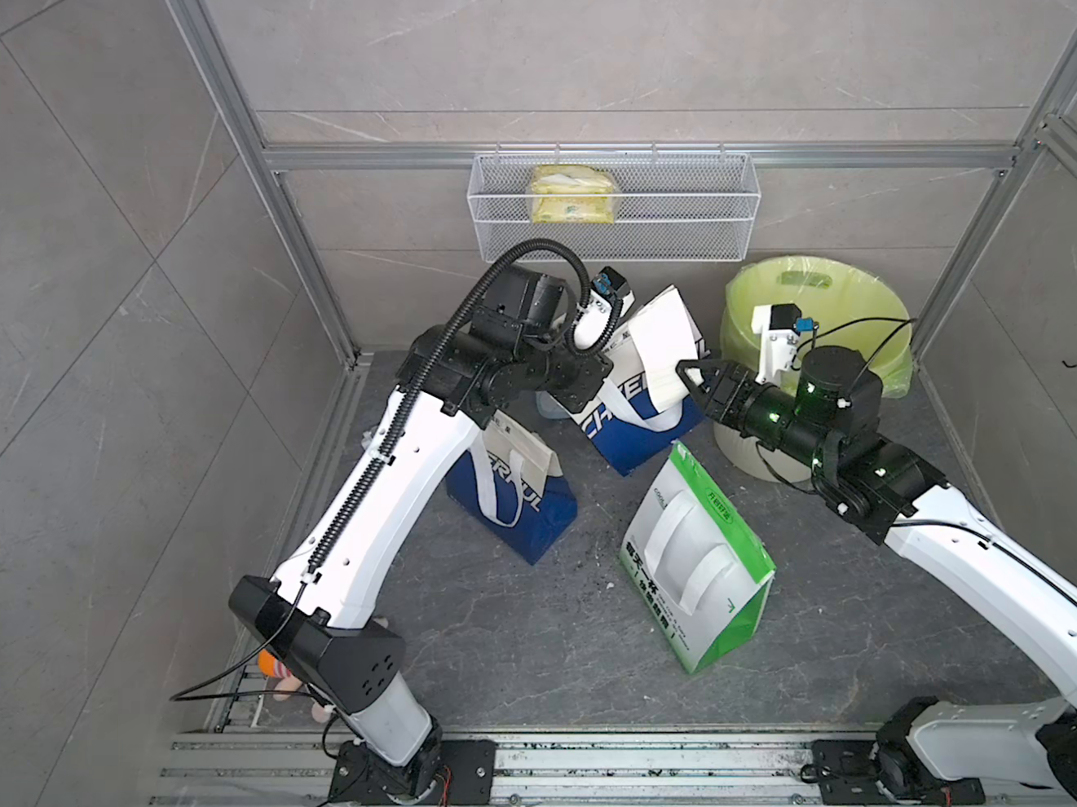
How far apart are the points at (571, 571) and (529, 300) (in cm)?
53.5
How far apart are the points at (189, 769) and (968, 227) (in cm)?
144.1
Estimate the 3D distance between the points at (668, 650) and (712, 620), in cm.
14.8
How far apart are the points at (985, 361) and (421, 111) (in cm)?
104.1
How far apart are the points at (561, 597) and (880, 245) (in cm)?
82.9
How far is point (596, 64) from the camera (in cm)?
84.7
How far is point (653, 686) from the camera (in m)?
0.821
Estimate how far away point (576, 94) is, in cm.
87.6
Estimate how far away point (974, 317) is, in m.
1.095
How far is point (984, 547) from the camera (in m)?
0.474
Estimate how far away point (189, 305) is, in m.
0.801
